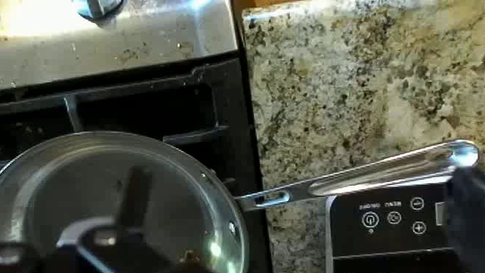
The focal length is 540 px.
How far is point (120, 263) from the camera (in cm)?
10.8
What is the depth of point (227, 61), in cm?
51.6
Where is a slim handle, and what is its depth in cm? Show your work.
Location: (431, 161)
Edges: (247, 210), (477, 149)
Size in pixels = √((477 - 247)² + (210 - 149)²) = 238 px
Actual size ≈ 20.4 cm
Distance from the camera = focal length × actual size / size in pixels = 540 × 20.4 / 238 = 46.3 cm
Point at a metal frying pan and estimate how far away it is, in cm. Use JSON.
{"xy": [56, 187], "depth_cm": 53.9}
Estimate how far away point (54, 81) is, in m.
0.518
